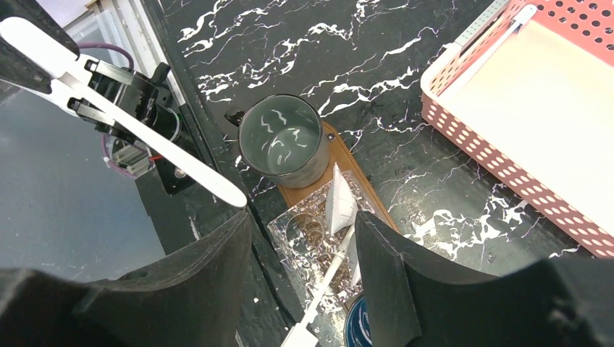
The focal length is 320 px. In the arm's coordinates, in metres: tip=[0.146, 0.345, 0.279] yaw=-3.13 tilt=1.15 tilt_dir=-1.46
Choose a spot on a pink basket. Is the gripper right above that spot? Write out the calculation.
Pink basket: pixel (578, 19)
Where the gripper would land: (333, 236)
Gap right in the picture ≈ 0.286 m
Gap up in the picture ≈ 0.245 m
Picture right, in the arm's axes = (cos(yaw), sin(yaw)) = (cos(-3.13), sin(-3.13)) = (-1.000, -0.012)
Picture up, in the arm's axes = (-sin(yaw), cos(yaw)) = (0.012, -1.000)
Move = gap right · picture right + gap up · picture up = 0.286 · (-1.000, -0.012) + 0.245 · (0.012, -1.000) = (-0.283, -0.248) m
Goal = tip + move = (0.146, 0.345) + (-0.283, -0.248) = (-0.137, 0.097) m
Length of the move = √((-0.283)² + (-0.248)²) = 0.376 m
Lined up (within 0.02 m)? 0.376 ≥ 0.02, so no
